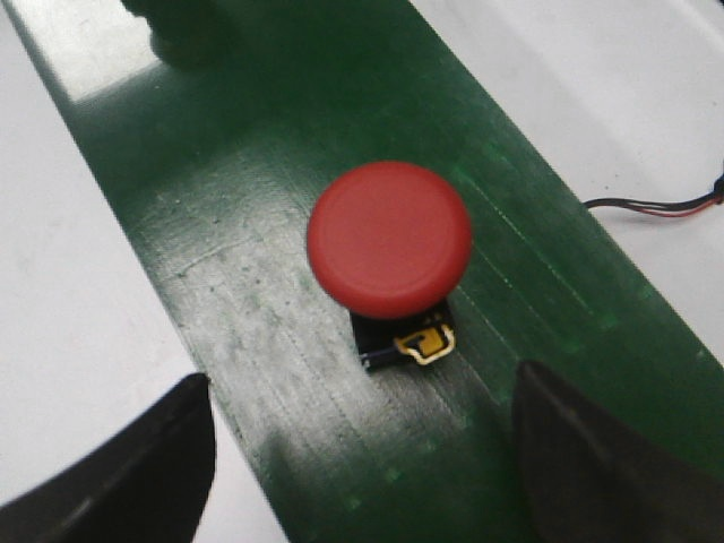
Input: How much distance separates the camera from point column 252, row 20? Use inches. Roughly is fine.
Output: 9 in.
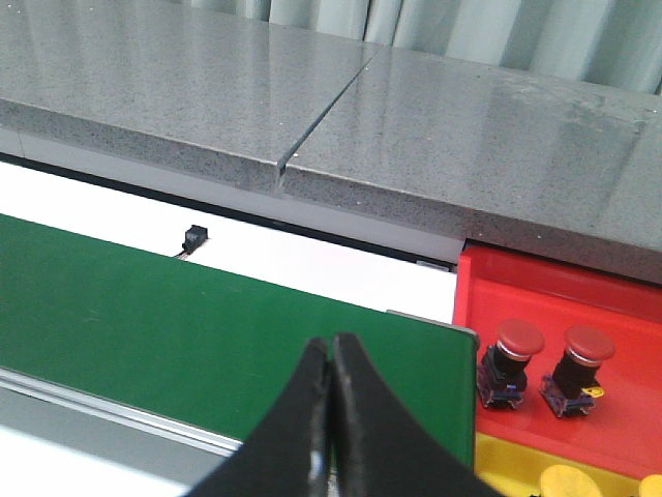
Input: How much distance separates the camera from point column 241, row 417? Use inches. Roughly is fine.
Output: 13 in.
